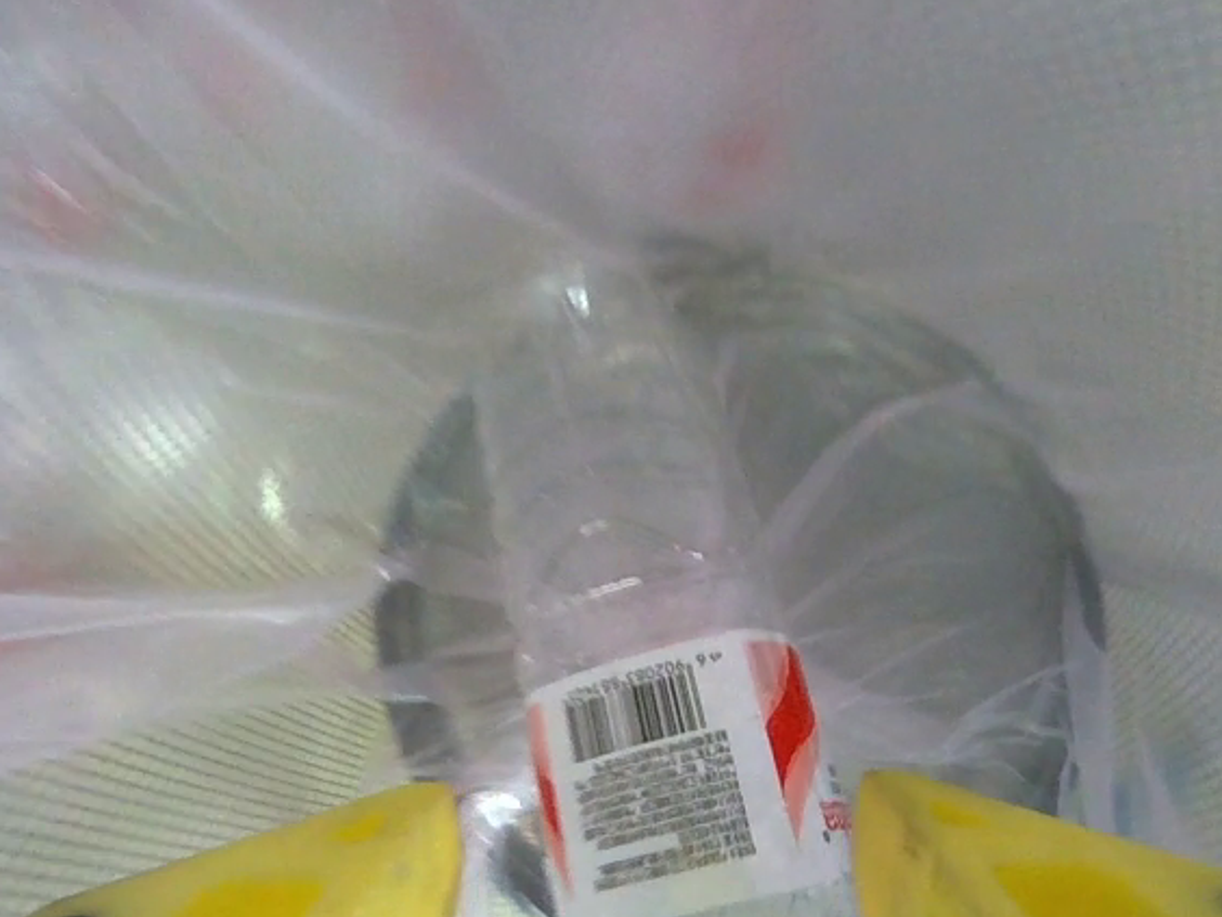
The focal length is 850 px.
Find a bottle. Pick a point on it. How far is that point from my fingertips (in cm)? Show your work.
Where the fingertips would meet: pixel (656, 817), depth: about 9.3 cm
Bottle: pixel (668, 768), depth: about 16.2 cm
Ahead = object depth - fingertip depth = 16.2 - 9.3 = 6.9 cm
Right of the fingertips: about 0.4 cm
Down from the fingertips: about 1.7 cm
Total distance = sqrt(ahead^2 + right^2 + down^2) = sqrt(6.9^2 + 0.4^2 + 1.7^2) = 7.1 cm
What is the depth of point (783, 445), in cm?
25.8
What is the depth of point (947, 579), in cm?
25.1
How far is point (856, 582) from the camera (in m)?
0.256
